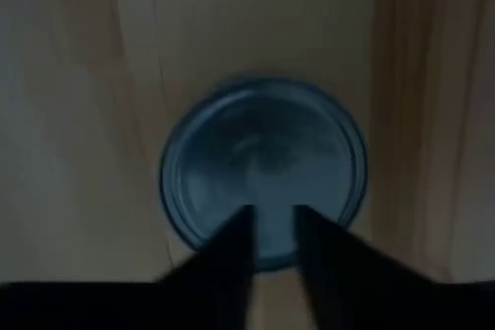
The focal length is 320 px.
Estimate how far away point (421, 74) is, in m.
0.146
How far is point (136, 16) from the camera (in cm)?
12.9
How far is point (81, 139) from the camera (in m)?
0.145
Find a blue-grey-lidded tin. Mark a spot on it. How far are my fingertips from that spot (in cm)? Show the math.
Where the fingertips would meet: at (274, 216), depth ~ 10.9 cm
Blue-grey-lidded tin: at (264, 171), depth ~ 14.0 cm
Forward = object depth - fingertip depth = 14.0 - 10.9 = 3.1 cm
Right of the fingertips ~ -0.1 cm
Down from the fingertips ~ -1.5 cm
Straight-line distance = sqrt(forward**2 + right**2 + down**2) = sqrt(3.1**2 + (-0.1)**2 + (-1.5)**2) = 3.4 cm
